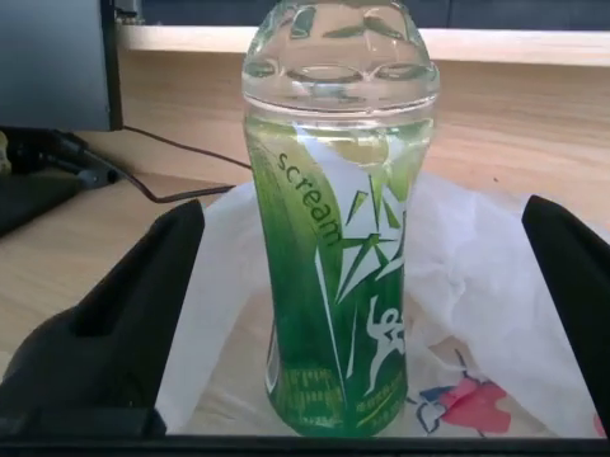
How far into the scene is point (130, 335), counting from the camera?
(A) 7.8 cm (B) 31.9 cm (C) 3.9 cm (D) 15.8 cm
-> (A)
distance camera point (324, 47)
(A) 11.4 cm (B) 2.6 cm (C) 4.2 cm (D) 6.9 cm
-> (A)
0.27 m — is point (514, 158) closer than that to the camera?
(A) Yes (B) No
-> (B)
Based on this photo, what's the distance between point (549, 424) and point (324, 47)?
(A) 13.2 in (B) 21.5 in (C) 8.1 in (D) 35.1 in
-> (C)
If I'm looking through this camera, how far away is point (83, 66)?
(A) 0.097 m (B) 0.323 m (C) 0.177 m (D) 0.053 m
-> (B)
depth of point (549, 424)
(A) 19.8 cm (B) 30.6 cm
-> (A)
